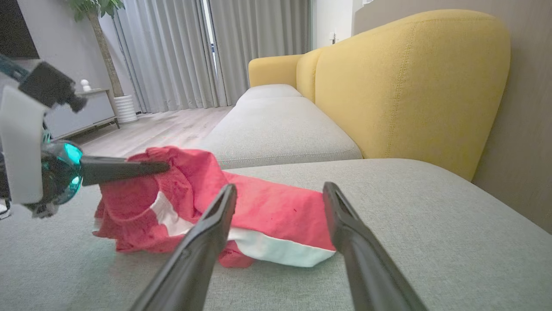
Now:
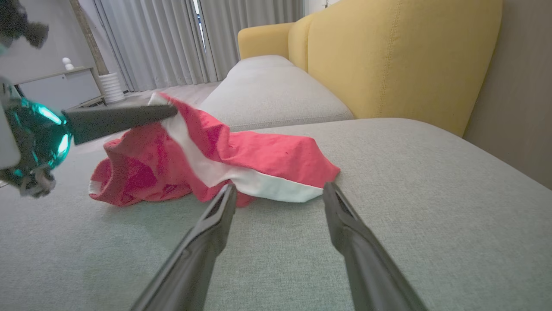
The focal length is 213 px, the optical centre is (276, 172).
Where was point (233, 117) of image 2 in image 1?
[240, 150]
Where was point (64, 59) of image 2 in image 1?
[82, 81]
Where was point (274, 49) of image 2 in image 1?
[282, 78]
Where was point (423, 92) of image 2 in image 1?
[433, 132]
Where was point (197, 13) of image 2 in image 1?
[211, 43]
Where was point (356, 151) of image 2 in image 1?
[366, 201]
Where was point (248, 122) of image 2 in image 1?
[255, 156]
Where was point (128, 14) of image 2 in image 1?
[146, 42]
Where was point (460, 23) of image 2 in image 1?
[469, 68]
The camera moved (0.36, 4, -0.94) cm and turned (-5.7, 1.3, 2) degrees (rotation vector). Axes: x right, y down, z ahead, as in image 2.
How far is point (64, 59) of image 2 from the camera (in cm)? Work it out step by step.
Match in image 1: (82, 81)
Lens distortion: too large to triangulate
Estimated depth: about 230.1 cm
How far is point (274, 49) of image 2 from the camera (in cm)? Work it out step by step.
Match in image 1: (282, 78)
Lens distortion: small
Without the rotation = (282, 78) rotated by (5.7, -1.3, -2) degrees = (274, 51)
Parallax in y = 51 - 49 = 2 px, too small to triangulate
Estimated depth: about 253.2 cm
